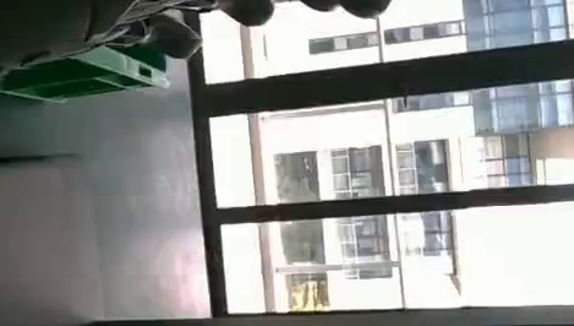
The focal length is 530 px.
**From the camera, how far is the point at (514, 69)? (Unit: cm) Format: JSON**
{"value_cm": 210.0}

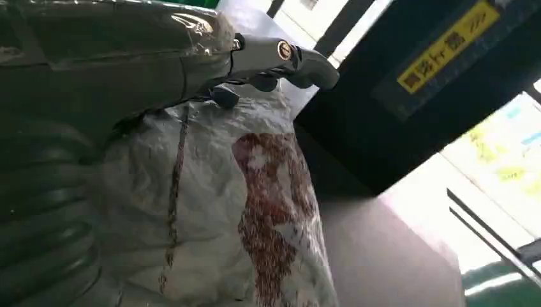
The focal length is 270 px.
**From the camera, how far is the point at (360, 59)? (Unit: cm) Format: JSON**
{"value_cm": 28.8}

